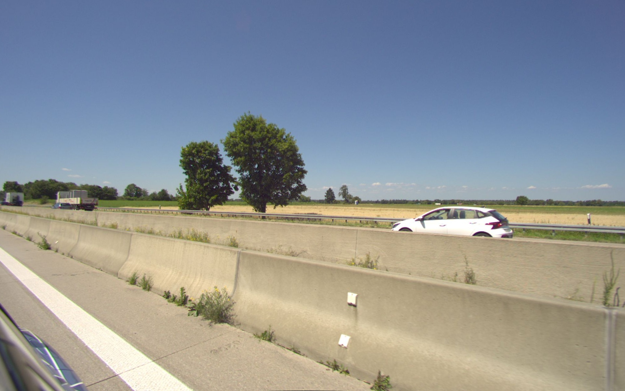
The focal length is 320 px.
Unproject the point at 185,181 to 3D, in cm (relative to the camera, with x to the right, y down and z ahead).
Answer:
(-1792, -179, 4755)

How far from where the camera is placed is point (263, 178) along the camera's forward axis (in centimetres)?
3556

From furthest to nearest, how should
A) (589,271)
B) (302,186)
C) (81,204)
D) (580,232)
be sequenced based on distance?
(81,204) → (302,186) → (580,232) → (589,271)

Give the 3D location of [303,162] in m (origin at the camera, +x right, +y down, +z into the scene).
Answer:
(-0.43, -3.68, 38.37)

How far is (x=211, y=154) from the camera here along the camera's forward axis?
45013mm

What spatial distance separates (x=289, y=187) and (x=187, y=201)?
794 inches

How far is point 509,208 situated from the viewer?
400 inches

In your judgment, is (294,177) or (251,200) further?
(251,200)

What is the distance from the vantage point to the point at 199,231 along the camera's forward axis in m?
8.76

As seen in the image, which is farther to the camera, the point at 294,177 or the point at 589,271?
the point at 294,177

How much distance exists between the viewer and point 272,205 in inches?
1472

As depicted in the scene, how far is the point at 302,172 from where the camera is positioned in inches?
1519

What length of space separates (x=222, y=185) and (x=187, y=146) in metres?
7.40

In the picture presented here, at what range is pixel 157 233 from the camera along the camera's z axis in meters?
10.3

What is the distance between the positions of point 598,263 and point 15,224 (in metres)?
21.0

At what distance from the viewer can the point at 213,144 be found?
4592 centimetres

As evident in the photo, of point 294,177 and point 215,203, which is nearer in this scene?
point 294,177

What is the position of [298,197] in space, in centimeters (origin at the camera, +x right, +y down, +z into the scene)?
(-98, 39, 3725)

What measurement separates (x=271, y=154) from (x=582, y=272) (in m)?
32.7

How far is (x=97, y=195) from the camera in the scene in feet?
172

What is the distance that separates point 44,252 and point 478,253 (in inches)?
438

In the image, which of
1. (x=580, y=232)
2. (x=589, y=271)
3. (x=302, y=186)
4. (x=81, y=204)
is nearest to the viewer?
(x=589, y=271)

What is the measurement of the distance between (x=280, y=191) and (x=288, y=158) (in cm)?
381
